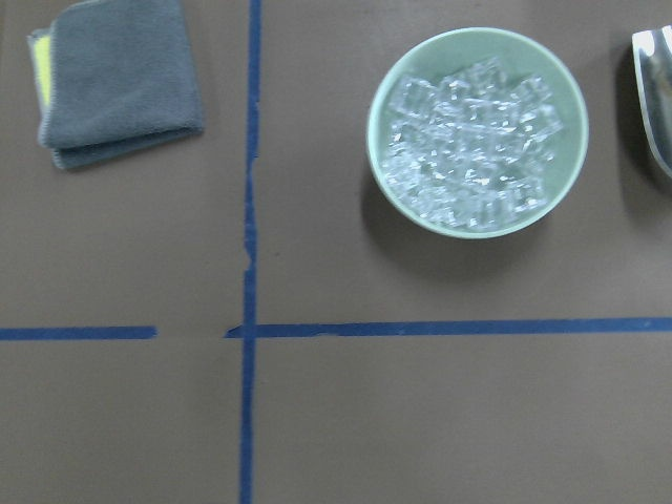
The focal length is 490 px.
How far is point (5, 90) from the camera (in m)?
0.403
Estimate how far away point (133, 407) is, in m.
0.368
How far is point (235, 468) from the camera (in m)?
0.357
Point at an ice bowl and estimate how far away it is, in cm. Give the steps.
Position in the image: (375, 131)
Edges: (366, 133), (588, 133)
Span in the image = 588 − 366 = 222 px
Real span ≈ 13.7 cm
Distance = focal length × real span / span in the image = 490 × 13.7 / 222 = 30.2 cm
